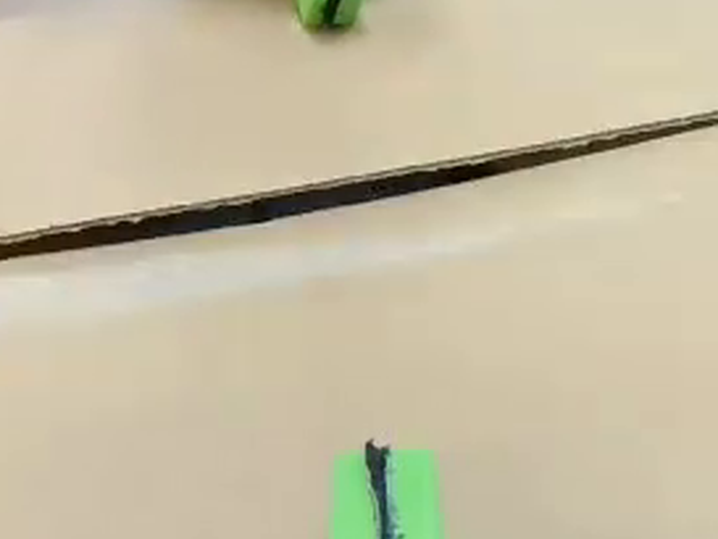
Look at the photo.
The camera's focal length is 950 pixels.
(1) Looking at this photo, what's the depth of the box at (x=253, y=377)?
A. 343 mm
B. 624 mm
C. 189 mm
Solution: C. 189 mm
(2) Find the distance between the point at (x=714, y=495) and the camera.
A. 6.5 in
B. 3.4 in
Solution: A. 6.5 in
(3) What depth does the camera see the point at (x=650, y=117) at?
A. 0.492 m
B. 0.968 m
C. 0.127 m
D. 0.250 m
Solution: D. 0.250 m
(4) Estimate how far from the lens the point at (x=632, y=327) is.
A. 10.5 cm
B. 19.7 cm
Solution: B. 19.7 cm
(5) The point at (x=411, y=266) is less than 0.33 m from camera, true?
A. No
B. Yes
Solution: B. Yes
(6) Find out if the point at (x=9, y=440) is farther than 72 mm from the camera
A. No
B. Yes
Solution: B. Yes
